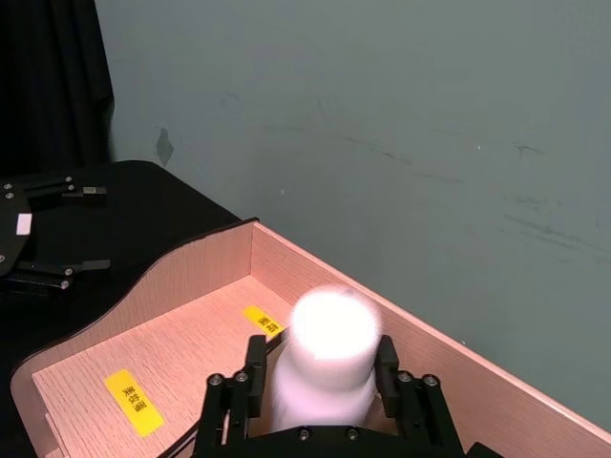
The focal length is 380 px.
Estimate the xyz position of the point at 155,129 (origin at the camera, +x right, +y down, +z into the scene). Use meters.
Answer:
(-0.294, -0.199, 0.744)

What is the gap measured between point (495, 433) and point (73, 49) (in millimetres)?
937

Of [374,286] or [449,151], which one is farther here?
[374,286]

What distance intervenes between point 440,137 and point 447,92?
41 millimetres

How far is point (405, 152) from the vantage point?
38.0cm

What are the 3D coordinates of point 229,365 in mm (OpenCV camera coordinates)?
(-49, 91, 249)

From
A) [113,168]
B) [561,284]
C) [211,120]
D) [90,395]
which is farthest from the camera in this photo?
[113,168]

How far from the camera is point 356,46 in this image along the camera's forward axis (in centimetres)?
38.4

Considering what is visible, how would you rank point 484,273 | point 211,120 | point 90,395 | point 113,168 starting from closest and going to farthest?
point 90,395 → point 484,273 → point 211,120 → point 113,168

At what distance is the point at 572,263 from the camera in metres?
0.304

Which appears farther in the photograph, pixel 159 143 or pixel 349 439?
pixel 159 143

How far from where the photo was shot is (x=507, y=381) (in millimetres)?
196

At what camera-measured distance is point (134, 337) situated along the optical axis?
0.850 feet

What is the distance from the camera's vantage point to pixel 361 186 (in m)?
0.431

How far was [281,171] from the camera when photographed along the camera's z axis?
1.699ft

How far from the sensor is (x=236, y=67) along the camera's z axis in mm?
522

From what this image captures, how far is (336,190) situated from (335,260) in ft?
0.314

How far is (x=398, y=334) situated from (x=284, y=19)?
38.2cm

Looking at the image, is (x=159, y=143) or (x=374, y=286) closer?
(x=374, y=286)

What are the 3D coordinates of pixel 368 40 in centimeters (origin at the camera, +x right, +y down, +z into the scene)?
(6.6, -18.9, 37.3)

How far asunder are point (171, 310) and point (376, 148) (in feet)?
0.853

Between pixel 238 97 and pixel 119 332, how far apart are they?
0.383 meters

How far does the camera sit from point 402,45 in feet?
1.149
